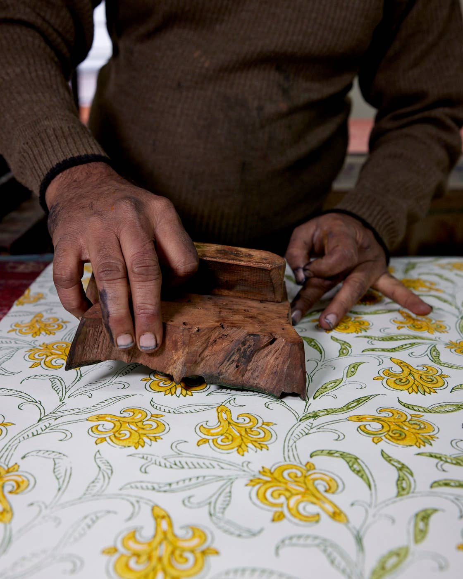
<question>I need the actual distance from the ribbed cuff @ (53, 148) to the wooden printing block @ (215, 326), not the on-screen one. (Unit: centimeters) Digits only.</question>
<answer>23.5</answer>
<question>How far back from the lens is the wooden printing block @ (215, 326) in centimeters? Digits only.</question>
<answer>58.1</answer>
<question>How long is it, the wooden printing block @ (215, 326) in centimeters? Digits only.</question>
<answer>17.6</answer>
